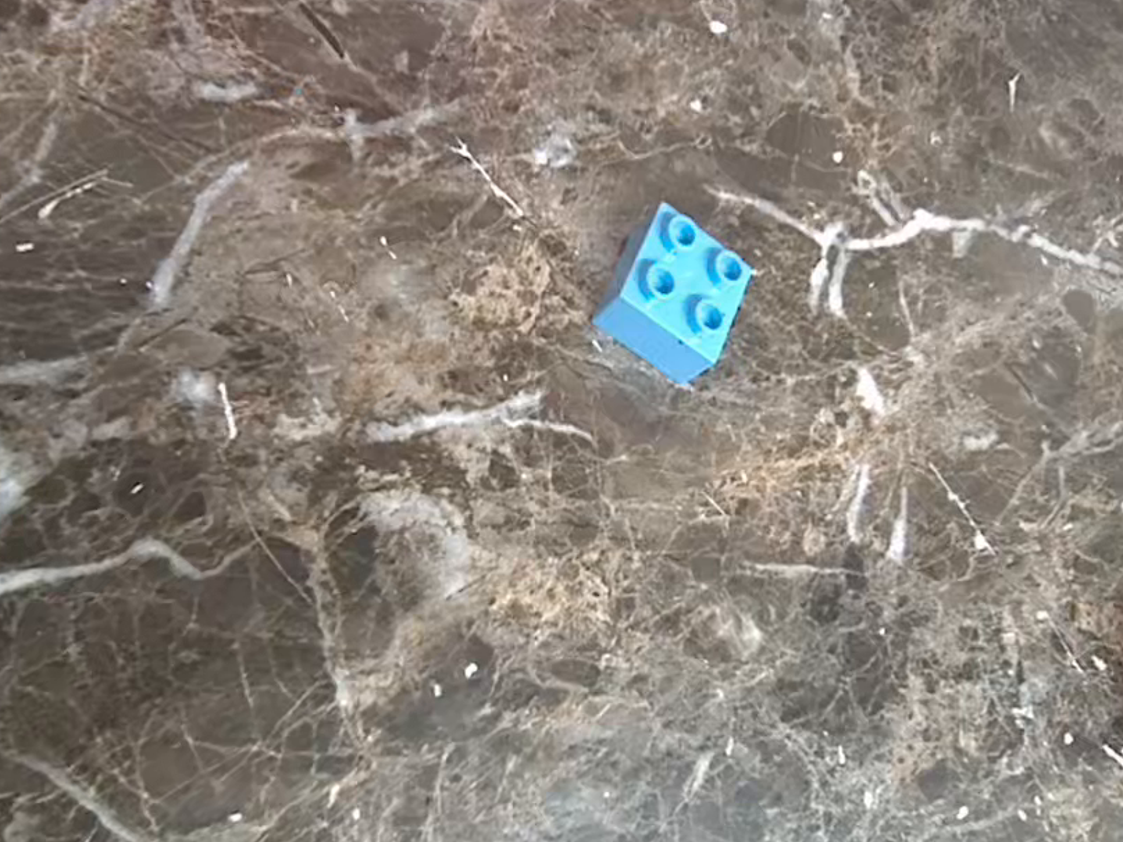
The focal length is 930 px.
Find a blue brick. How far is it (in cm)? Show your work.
Location: (677, 293)
Edge pixels: (636, 354), (715, 241)
Size in pixels = √((715 − 636)² + (354 − 241)²) = 138 px
Real size ≈ 3.6 cm
Distance from the camera = focal length × real size ÷ size in pixels = 930 × 3.6 ÷ 138 = 24.3 cm
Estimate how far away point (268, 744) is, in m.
0.202
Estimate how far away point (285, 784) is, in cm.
20.1
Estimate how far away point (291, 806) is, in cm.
20.1
